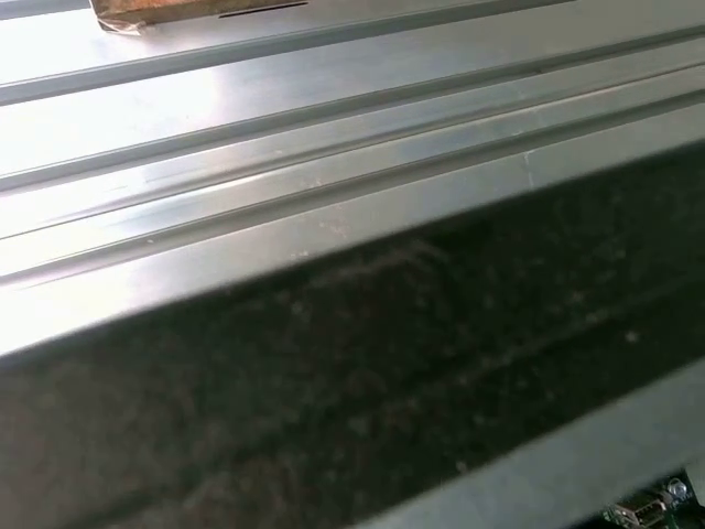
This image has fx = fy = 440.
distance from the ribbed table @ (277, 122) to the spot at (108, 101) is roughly 74 mm
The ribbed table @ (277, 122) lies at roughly 205 mm from the camera.
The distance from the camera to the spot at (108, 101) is 192 mm.
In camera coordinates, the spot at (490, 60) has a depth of 232 mm.
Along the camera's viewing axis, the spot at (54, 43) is 191 mm out.
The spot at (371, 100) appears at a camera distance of 215 mm.
